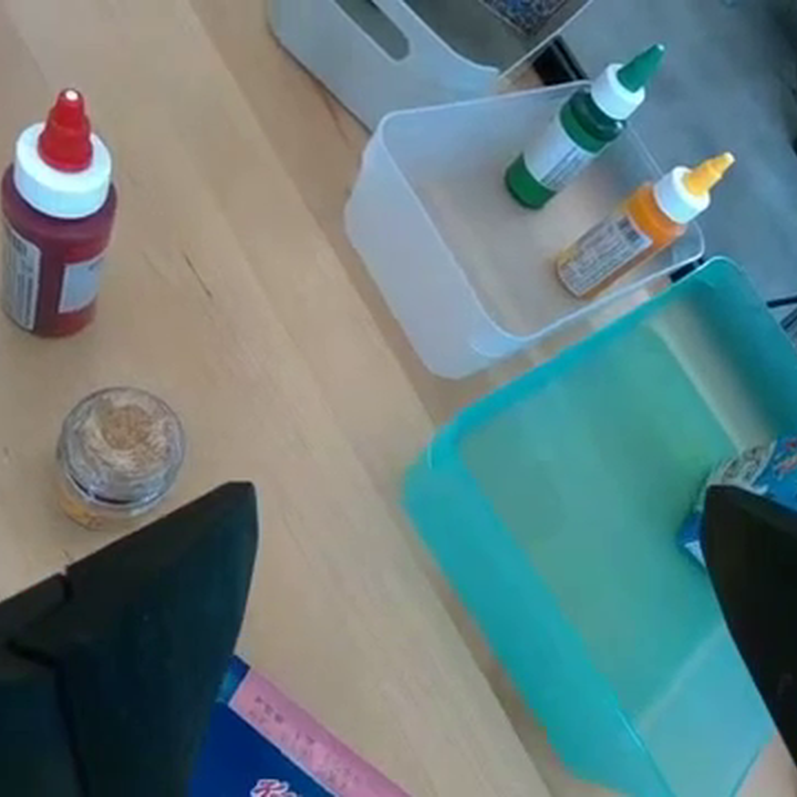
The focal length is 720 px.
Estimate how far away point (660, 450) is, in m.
0.44
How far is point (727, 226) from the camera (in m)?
2.15
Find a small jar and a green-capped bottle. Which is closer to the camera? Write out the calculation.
Small jar: pixel (120, 439), depth ≈ 23.4 cm
Green-capped bottle: pixel (587, 125), depth ≈ 40.4 cm
Comparison: 23.4 < 40.4
Closer to the camera: small jar
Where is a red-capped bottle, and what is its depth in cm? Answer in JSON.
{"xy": [56, 184], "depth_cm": 21.8}
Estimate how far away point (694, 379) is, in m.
0.47
